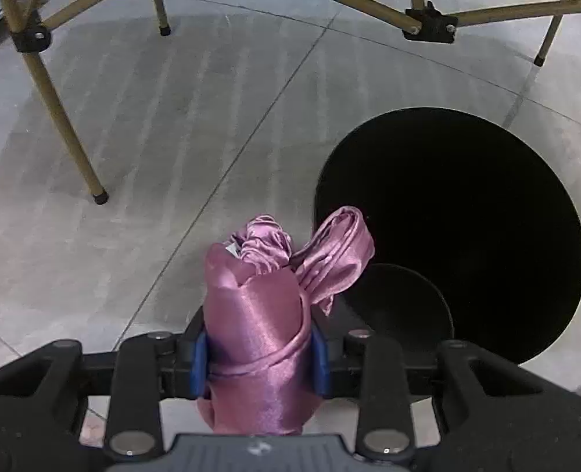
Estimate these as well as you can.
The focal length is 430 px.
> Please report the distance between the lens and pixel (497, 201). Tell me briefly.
Pixel (497, 201) lies at roughly 38.3 centimetres from the camera.
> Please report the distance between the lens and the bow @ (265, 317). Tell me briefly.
The bow @ (265, 317) lies at roughly 11.6 centimetres from the camera.
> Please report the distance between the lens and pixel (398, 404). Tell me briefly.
Pixel (398, 404) lies at roughly 7.4 centimetres from the camera.
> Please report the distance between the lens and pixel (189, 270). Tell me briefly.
Pixel (189, 270) lies at roughly 56.8 centimetres from the camera.
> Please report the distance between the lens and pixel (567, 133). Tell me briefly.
Pixel (567, 133) lies at roughly 70.6 centimetres from the camera.
